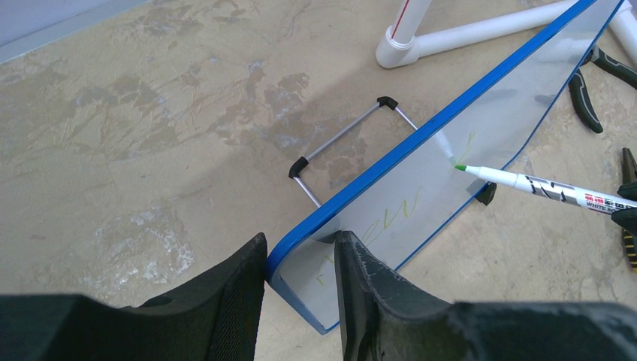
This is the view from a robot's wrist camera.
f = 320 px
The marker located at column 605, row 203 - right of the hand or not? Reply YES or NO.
YES
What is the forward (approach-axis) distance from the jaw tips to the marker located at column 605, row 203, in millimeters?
23 mm
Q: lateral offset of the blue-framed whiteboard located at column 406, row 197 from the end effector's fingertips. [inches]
Right: 2.1 in
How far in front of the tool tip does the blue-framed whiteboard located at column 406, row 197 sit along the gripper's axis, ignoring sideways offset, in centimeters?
3.1 cm
